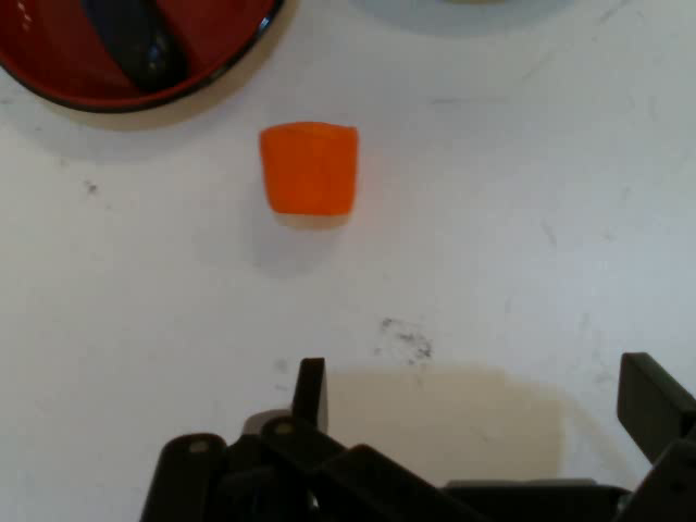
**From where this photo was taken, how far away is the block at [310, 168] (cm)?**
36.5 cm

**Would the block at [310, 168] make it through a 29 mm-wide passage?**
No

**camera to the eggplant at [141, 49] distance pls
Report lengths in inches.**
15.7 in

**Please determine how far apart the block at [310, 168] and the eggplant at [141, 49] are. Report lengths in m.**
0.133 m

